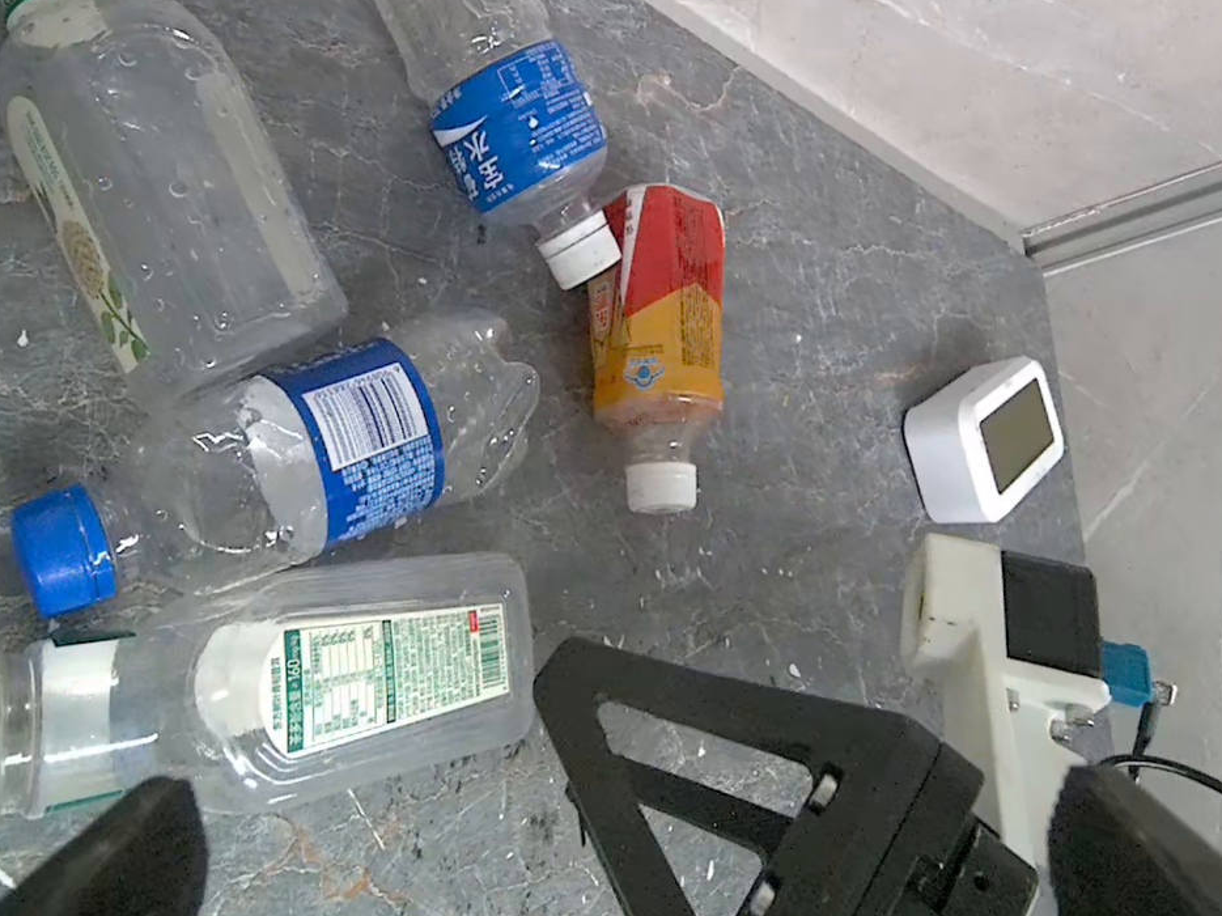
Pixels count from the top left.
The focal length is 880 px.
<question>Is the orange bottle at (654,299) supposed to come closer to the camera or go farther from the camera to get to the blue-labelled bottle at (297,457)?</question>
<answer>Closer.</answer>
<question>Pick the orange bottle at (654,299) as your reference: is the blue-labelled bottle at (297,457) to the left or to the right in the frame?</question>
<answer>Left.</answer>
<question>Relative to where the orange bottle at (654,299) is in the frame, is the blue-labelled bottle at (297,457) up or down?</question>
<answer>Down.</answer>
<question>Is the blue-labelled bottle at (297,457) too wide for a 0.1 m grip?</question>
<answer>No.</answer>
